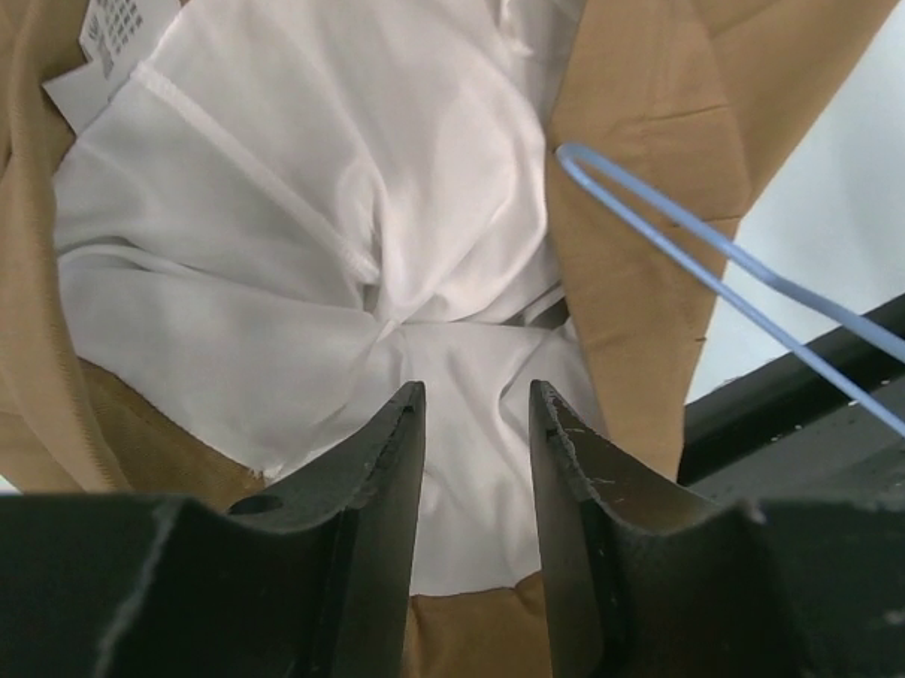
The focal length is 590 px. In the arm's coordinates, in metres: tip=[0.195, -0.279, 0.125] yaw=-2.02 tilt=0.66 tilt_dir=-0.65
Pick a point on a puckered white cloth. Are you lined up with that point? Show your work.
Puckered white cloth: pixel (299, 230)
Spot straight below the gripper: (452, 333)
Offset right in the image ≈ -0.047 m
Offset up in the image ≈ 0.040 m
Image right, in the arm's axes = (cos(yaw), sin(yaw)) = (cos(-2.02), sin(-2.02)) = (-0.434, -0.901)
Image up, in the arm's axes = (-sin(yaw), cos(yaw)) = (0.901, -0.434)
Move = offset right × image right + offset up × image up = -0.047 × (-0.434, -0.901) + 0.040 × (0.901, -0.434) = (0.056, 0.025) m
Target = tip + move = (0.195, -0.279) + (0.056, 0.025) = (0.251, -0.254) m
Length of the move = √(0.056² + 0.025²) = 0.061 m
Lined up (within 0.02 m)? 0.061 ≥ 0.02, so no
